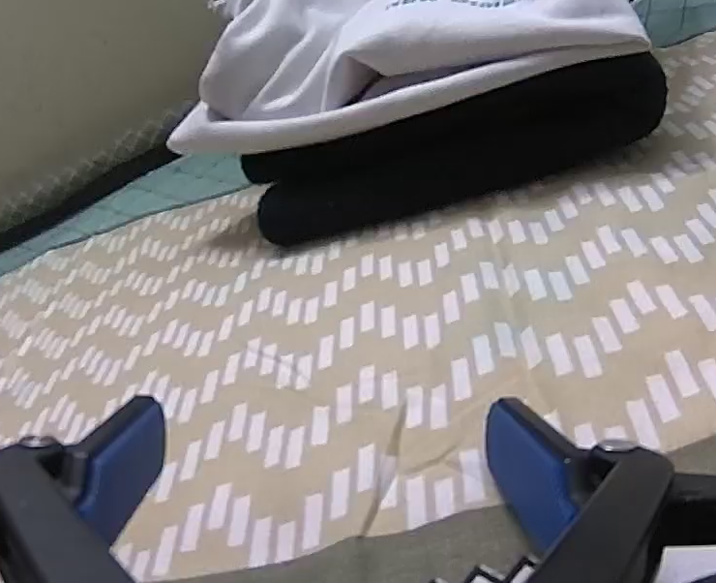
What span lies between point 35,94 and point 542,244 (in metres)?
0.436

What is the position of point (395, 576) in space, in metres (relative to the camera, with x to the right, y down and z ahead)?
(0.009, 0.064, 0.154)

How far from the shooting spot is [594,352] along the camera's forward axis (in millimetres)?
189

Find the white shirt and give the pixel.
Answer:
[408,19]

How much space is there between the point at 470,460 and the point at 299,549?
47mm

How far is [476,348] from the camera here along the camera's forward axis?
21.0 cm

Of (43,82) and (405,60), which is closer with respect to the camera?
(405,60)

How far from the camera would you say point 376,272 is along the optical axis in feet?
0.871

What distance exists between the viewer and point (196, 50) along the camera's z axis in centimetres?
51.1

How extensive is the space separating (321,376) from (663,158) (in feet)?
0.510

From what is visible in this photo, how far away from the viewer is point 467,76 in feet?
0.885

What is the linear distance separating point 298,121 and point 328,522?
175mm

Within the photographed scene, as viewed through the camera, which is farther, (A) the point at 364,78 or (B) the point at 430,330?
(A) the point at 364,78

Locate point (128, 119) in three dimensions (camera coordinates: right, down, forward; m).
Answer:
(-0.178, -0.132, 0.529)

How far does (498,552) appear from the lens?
15.0cm

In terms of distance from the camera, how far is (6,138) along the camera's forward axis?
522mm

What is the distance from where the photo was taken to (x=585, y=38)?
257mm

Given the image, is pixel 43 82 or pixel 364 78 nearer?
pixel 364 78

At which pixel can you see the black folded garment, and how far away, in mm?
[468,144], 284 mm
